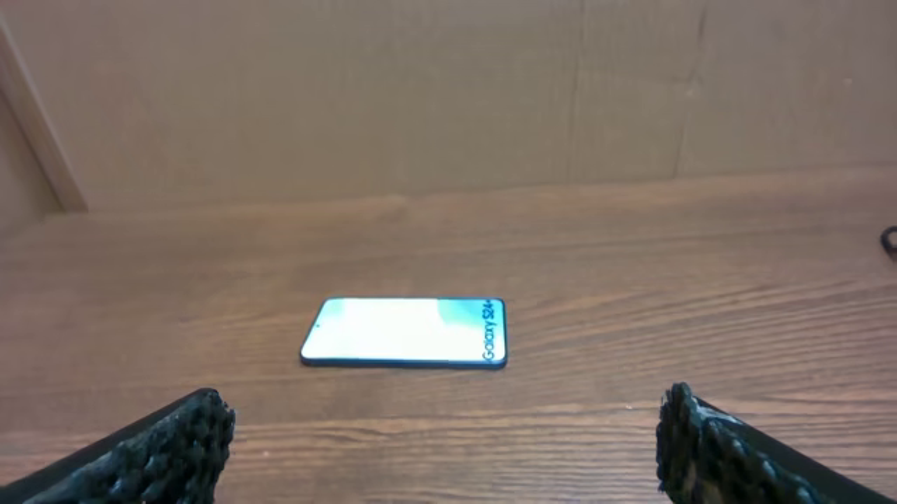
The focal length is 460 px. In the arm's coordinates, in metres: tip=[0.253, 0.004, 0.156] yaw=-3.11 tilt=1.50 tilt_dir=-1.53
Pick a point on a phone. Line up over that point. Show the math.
Phone: pixel (404, 332)
Going straight down, the gripper lands: below the image
Offset right in the image ≈ -0.044 m
Offset up in the image ≈ 0.219 m
Image right, in the arm's axes = (cos(yaw), sin(yaw)) = (cos(-3.11), sin(-3.11)) = (-1.000, -0.032)
Image up, in the arm's axes = (-sin(yaw), cos(yaw)) = (0.032, -1.000)
Move = offset right × image right + offset up × image up = -0.044 × (-1.000, -0.032) + 0.219 × (0.032, -1.000) = (0.051, -0.218) m
New position = tip + move = (0.253, 0.004) + (0.051, -0.218) = (0.304, -0.214) m
Length of the move = √(0.051² + (-0.218)²) = 0.224 m
Lined up already (within 0.02 m)? 0.224 ≥ 0.02, so no
